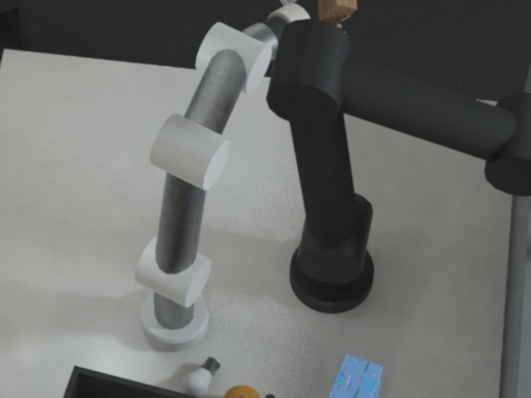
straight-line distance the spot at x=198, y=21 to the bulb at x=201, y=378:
1.34 metres.
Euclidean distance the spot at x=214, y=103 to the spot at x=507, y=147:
0.45 metres.
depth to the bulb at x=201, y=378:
3.63 metres.
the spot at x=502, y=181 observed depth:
3.36 metres.
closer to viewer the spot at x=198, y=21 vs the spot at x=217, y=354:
The spot at x=217, y=354.
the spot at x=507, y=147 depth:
3.31 metres.
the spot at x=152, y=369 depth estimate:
3.68 metres.
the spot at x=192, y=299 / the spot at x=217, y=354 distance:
0.15 metres.
